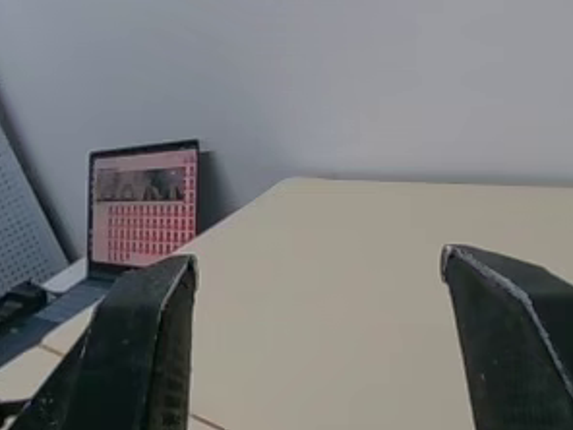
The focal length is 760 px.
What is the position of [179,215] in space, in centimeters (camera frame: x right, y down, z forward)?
(-15.5, 0.1, 108.6)

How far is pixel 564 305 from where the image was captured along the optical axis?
2.99 inches

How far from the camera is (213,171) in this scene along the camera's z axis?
3.505 ft

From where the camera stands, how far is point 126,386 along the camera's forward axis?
0.222ft

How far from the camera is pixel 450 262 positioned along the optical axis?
10.5 cm

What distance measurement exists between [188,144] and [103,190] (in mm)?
228

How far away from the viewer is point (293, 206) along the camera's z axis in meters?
0.89

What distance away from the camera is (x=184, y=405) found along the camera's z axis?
0.280ft

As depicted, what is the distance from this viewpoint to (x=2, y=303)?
4.064 feet

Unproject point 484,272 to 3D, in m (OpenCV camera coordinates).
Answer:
(0.023, 0.007, 0.089)

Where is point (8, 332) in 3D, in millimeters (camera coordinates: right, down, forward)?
(-426, 180, 1146)

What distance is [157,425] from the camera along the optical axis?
0.225 ft

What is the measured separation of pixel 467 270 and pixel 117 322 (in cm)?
4.4

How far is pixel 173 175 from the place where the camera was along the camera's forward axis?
3.603 feet
